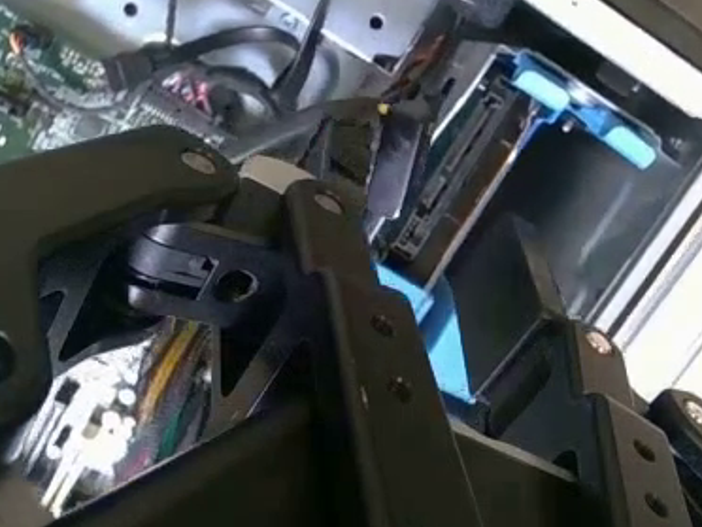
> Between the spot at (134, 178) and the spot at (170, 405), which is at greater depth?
The spot at (170, 405).
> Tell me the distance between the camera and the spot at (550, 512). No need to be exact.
The camera is 3 inches from the spot at (550, 512).
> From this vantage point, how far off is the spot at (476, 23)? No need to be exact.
About 9 inches.
